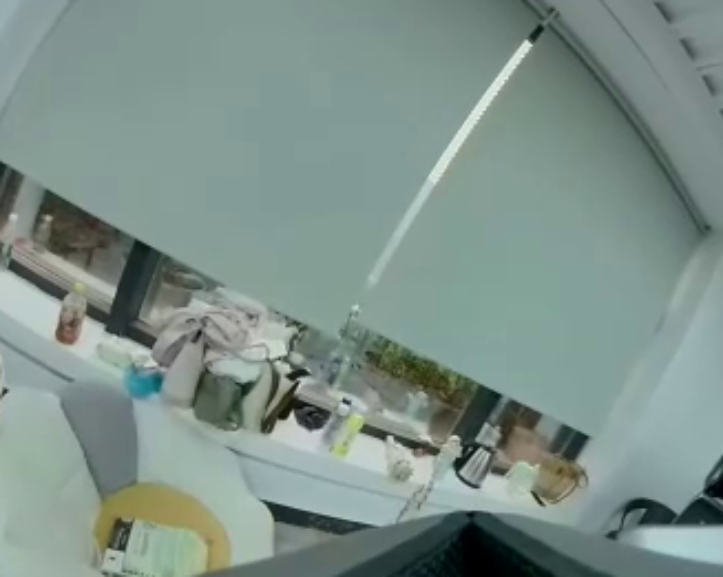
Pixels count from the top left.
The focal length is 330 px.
### Can you tell how far pixel 365,390 is from the camera? A rough figure will do.
190 centimetres

### Let me know the depth of pixel 354,173. A rough figure will do.
128 centimetres

### Need depth of pixel 460,275 from the camera. A rough figure will do.
137 centimetres

### Give me the depth of pixel 684,315. A rough figure will do.
143 centimetres

